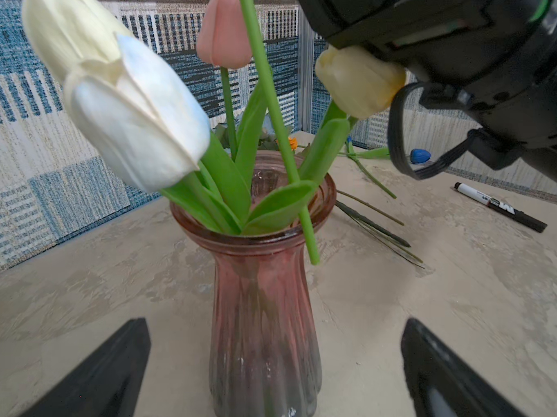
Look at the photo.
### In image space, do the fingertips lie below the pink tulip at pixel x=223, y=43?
Yes.

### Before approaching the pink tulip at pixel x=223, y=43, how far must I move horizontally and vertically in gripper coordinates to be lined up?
Left: 30 mm / up: 81 mm.

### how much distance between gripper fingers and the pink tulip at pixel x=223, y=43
144 mm.

